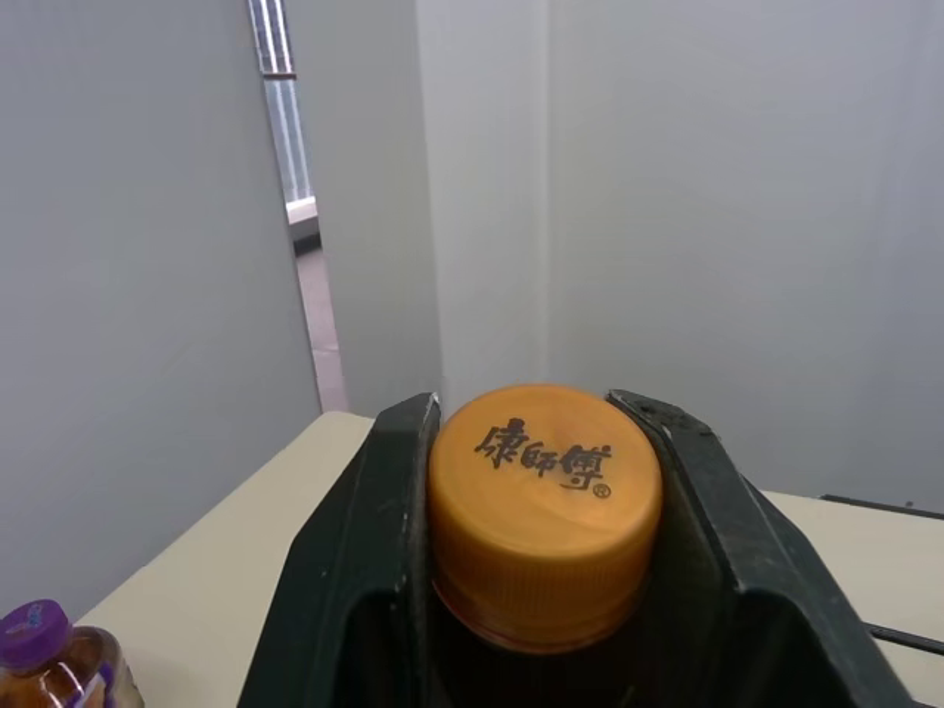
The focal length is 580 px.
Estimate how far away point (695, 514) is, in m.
0.063
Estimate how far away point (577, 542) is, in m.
0.063
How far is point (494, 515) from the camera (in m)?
0.065
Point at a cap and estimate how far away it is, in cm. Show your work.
Pixel: (546, 480)
Opposite edges: (545, 385), (545, 652)
Size in the image = 652 - 385 = 267 px
Physical size ~ 3.4 cm
Distance = focal length * physical size / size in the image = 580 * 3.4 / 267 = 7.4 cm
